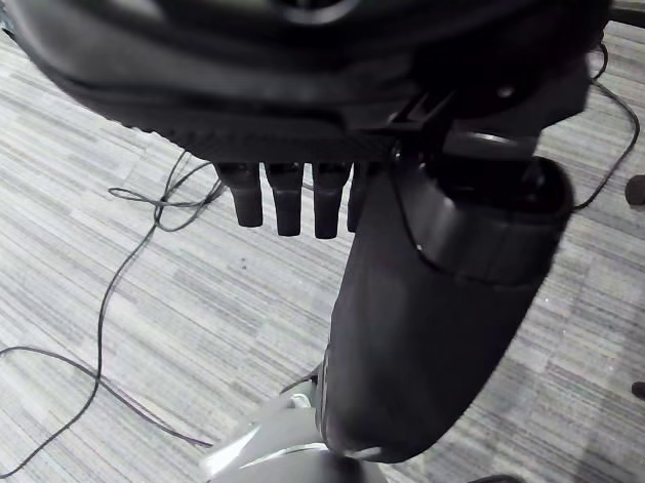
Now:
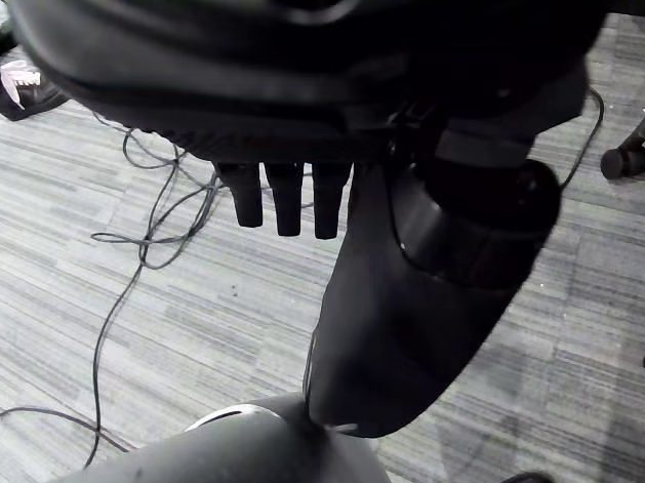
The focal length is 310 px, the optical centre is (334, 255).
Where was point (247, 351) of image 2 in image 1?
[250, 323]
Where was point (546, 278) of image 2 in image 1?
[552, 294]
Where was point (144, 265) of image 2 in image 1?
[157, 225]
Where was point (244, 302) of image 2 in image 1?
[252, 275]
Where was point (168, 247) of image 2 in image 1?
[183, 211]
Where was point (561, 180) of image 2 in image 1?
[583, 198]
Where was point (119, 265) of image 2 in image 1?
[133, 222]
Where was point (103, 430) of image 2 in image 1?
[102, 378]
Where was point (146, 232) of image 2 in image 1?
[162, 193]
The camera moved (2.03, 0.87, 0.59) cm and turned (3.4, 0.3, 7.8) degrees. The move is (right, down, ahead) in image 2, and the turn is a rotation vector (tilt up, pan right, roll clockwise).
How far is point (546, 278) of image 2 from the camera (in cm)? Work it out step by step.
Match in image 1: (552, 294)
Lens distortion: small
With the camera's turn undone = (552, 294) rotated by (-3.4, -0.3, -7.8) degrees = (555, 283)
Parallax in x = 555 - 546 = 9 px, too small to triangulate
Depth ≈ 57.3 cm
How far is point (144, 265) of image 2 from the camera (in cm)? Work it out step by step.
Match in image 1: (157, 225)
Lens distortion: small
With the camera's turn undone = (157, 225) rotated by (-3.4, -0.3, -7.8) degrees = (154, 268)
Parallax in x = 154 - 144 = 10 px
Pixels from centre = 154 - 334 = -180 px
Depth = (focal length * move right - pixels from centre * move ahead) / parallax = (310 * 2.03 - (-180) * 0.59) / 10 = (629.3 - (-106.2)) / 10 = 735.5 / 10 = 73.5 cm
